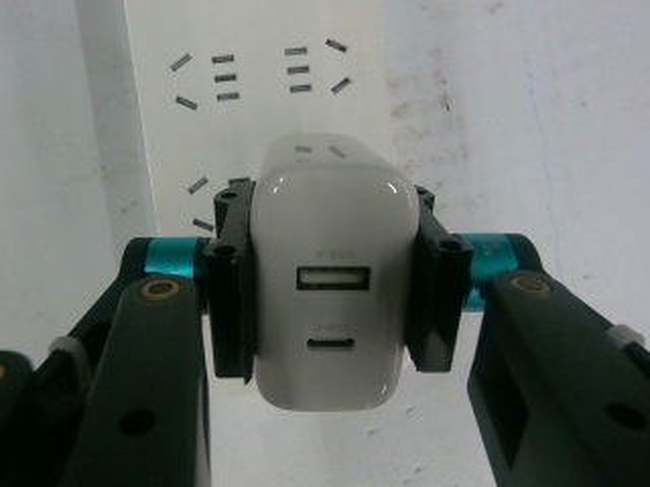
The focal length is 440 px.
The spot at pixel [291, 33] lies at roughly 14.9 cm from the camera.
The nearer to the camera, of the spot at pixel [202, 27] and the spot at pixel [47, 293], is the spot at pixel [202, 27].
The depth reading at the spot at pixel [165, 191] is 14.7 cm.
